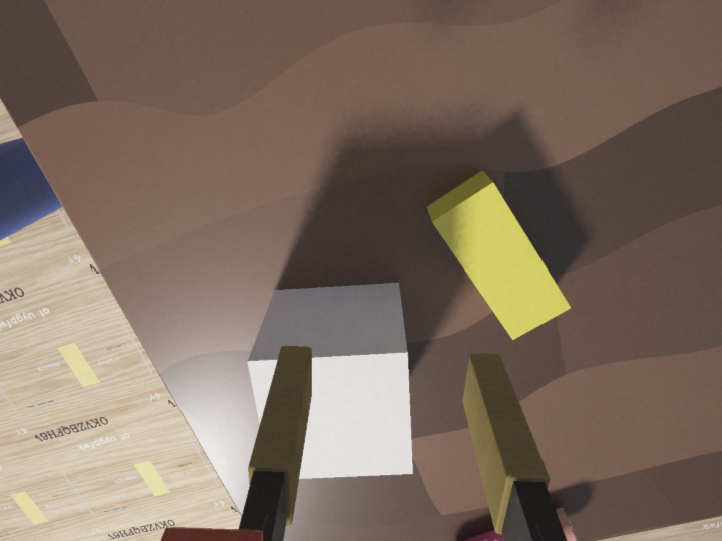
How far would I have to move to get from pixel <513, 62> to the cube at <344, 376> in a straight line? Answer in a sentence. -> I get 13.0 centimeters.
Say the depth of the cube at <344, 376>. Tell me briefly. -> 17.9 centimeters.
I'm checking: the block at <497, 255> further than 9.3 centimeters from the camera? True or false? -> true
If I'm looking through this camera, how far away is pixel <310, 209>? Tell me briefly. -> Roughly 21.2 centimeters from the viewpoint.
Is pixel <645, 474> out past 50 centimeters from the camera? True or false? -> false
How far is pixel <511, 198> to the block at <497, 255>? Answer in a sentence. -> They're about 2.7 centimeters apart.
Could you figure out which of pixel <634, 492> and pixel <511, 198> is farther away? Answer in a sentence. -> That would be pixel <634, 492>.
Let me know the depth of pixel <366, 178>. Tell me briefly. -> Looks like 20.6 centimeters.
